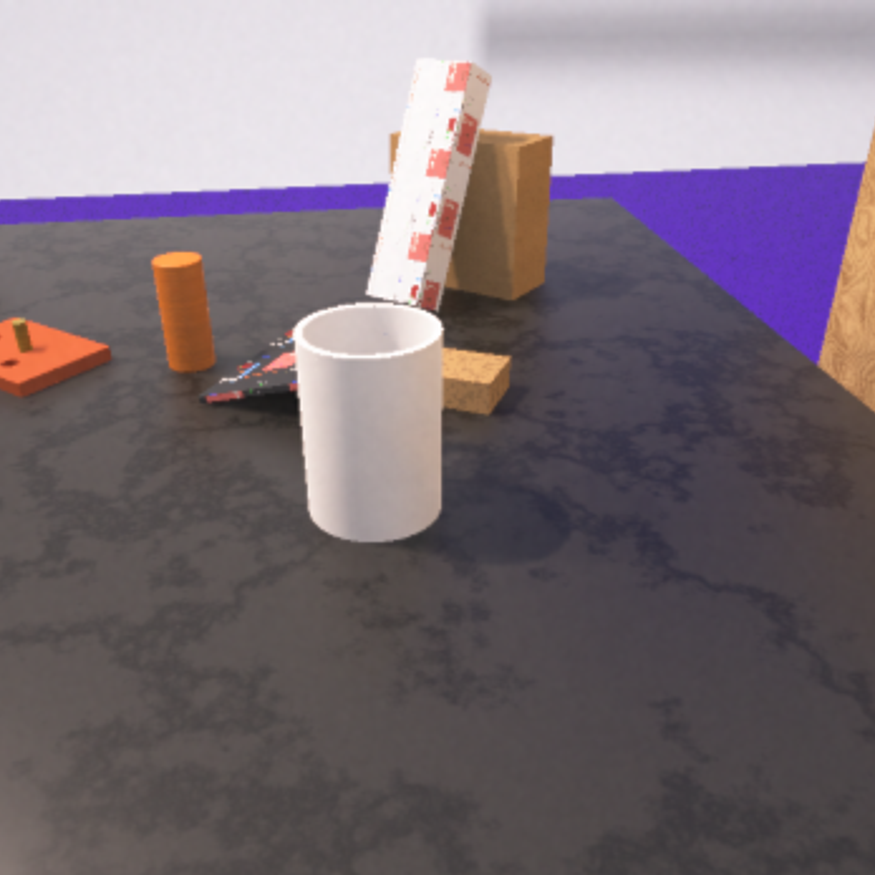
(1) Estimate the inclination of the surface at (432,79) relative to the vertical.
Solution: 24°.
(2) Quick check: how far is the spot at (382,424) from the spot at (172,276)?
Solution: 24 centimetres.
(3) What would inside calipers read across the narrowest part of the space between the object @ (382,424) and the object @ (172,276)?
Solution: 16 centimetres.
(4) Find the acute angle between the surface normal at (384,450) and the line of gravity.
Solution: 90°.
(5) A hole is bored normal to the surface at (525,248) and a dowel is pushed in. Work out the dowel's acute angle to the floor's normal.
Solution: 90°.
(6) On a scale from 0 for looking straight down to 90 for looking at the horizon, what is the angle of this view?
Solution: 61°.
